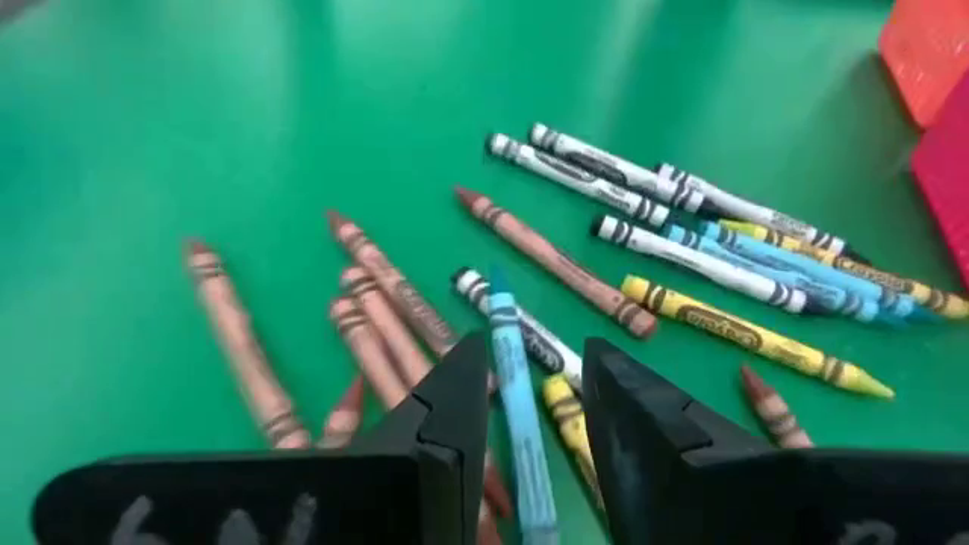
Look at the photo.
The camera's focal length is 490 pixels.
Sweeping your gaze up the frame from its lower edge, which would you notice first, the scattered crayons at (683, 259) or the blue crayon at (515, 407)? -> The blue crayon.
Viewed from the camera, which direction does the scattered crayons at (683, 259) move if it trades places with the blue crayon at (515, 407): left or right? -> Left.
Which way must the camera pan, right or left, for the scattered crayons at (683, 259) to leave the frame without ever passing the middle? -> Left.
